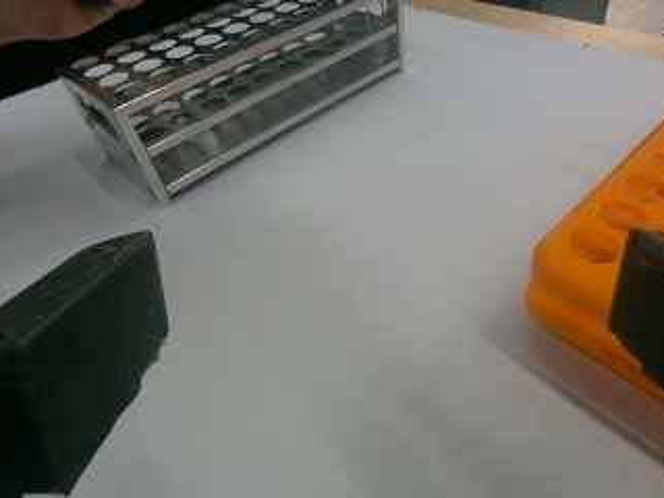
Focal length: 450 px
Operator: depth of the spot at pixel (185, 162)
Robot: Estimated at 30.9 centimetres.
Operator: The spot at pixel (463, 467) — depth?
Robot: I'd say 16.5 centimetres.
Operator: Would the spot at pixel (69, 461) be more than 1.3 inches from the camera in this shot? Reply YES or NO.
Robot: YES
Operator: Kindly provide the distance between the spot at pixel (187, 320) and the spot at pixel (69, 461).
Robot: Roughly 17.8 centimetres.
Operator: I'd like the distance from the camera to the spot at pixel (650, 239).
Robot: Depth: 7.3 centimetres.
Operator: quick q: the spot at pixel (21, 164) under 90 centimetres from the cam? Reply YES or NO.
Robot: YES
